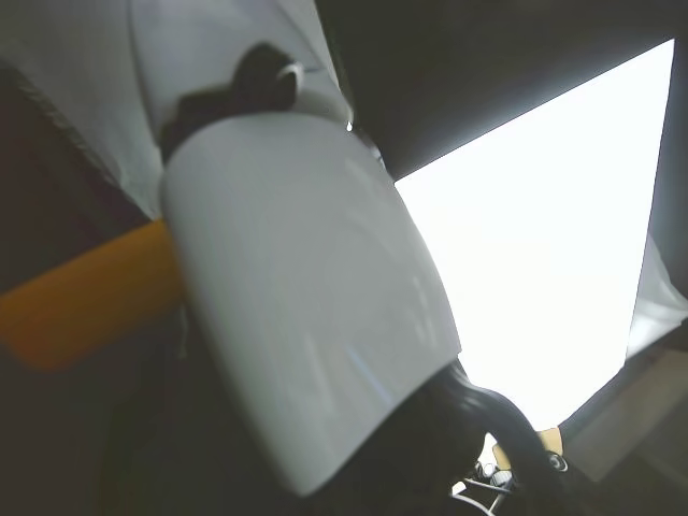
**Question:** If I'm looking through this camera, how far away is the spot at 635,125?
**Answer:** about 39.5 cm

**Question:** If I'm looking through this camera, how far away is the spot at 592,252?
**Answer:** about 49.0 cm

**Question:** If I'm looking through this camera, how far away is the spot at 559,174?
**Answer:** about 39.3 cm

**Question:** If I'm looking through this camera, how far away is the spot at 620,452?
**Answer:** about 155.9 cm

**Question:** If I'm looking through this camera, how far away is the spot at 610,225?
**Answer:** about 47.4 cm

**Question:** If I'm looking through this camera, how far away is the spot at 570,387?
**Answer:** about 62.4 cm

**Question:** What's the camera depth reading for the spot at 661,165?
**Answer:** about 44.8 cm

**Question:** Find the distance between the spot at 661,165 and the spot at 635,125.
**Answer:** about 9.7 cm

